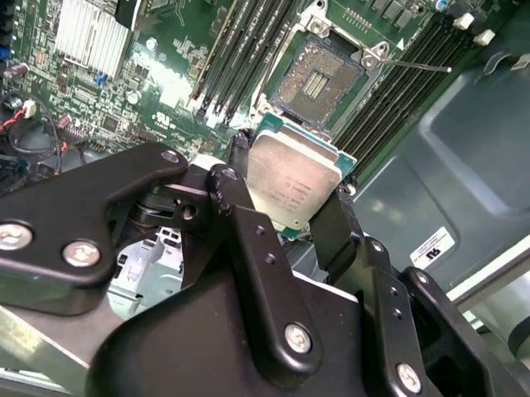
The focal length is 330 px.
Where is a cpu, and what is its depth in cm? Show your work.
Position in the image: (290, 177)
Endpoints: (247, 152), (328, 198)
Apparent span = √((328 − 247)² + (198 − 152)²) = 93 px
True span ≈ 4.2 cm
Distance from the camera = focal length × true span / apparent span = 330 × 4.2 / 93 = 14.9 cm
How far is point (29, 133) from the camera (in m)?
0.282
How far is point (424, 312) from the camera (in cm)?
10.4
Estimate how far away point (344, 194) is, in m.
0.149
